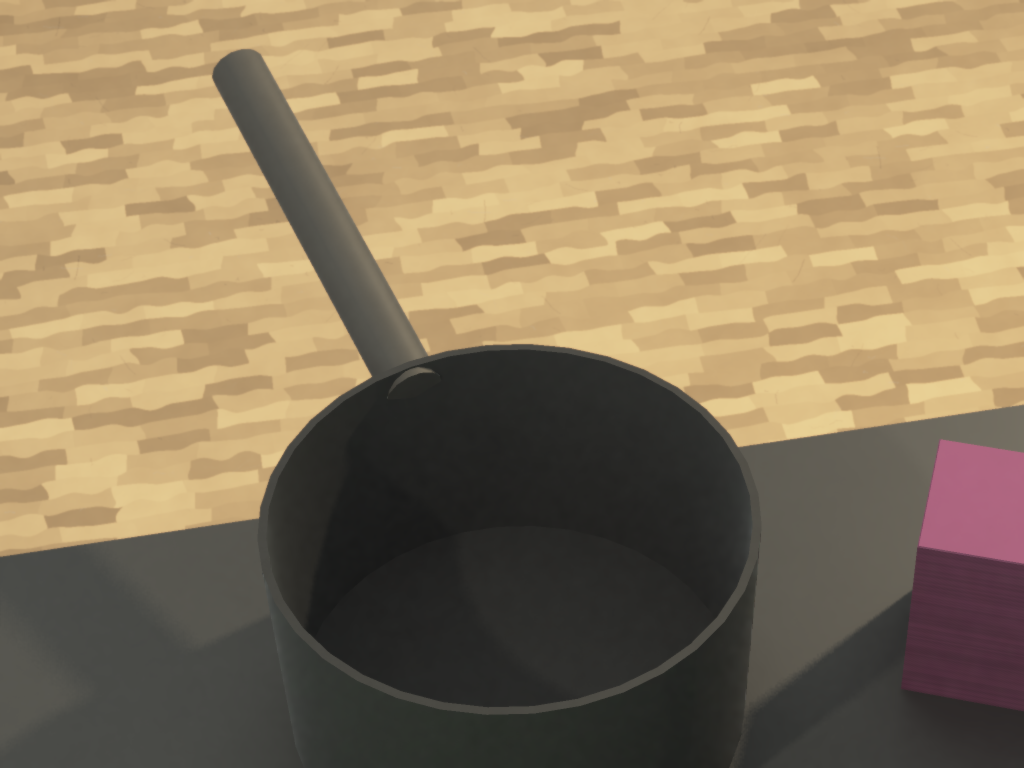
the spot at pixel (289, 85) vs the spot at pixel (276, 88) closest: the spot at pixel (276, 88)
Distance (the pot at (493, 534), the spot at pixel (922, 689)): 17.4 cm
the spot at pixel (761, 437) depth estimate: 216.3 cm
depth reading for the pot at (493, 534): 98.6 cm
